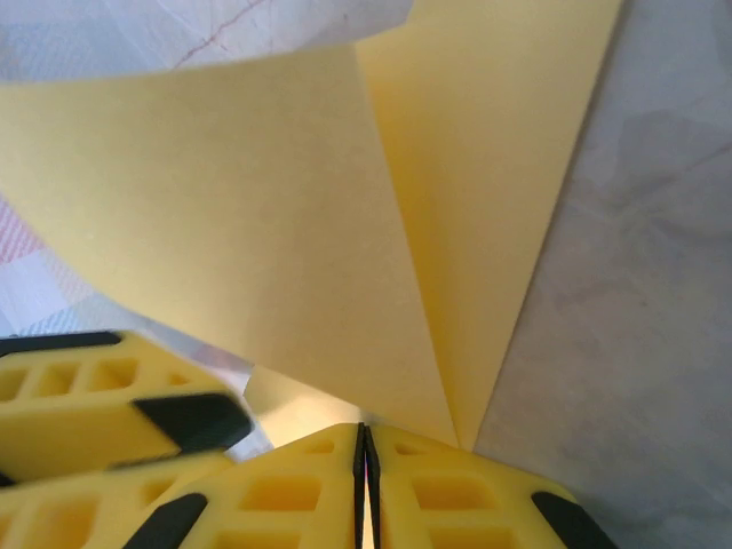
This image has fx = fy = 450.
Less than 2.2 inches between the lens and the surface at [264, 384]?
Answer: No
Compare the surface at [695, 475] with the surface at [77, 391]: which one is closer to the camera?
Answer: The surface at [695, 475]
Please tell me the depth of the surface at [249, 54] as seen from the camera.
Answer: 2.5 inches
